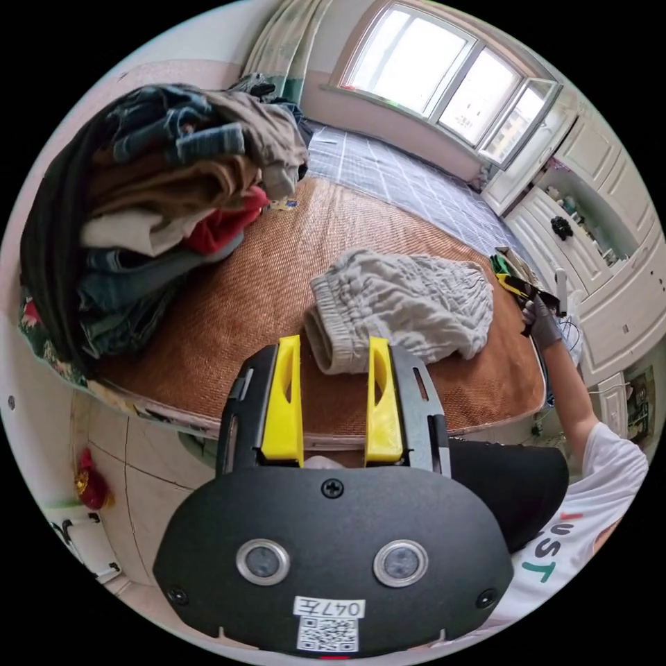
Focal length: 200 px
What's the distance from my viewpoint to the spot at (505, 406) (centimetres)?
Approximately 86.5 centimetres.

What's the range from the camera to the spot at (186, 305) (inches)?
The camera is 20.9 inches from the spot at (186, 305).

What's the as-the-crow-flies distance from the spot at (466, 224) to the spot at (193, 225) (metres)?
They're about 2.887 metres apart.

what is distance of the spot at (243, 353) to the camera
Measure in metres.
I'd say 0.545 metres.

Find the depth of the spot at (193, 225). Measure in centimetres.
34.6 centimetres.

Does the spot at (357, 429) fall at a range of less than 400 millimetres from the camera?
No

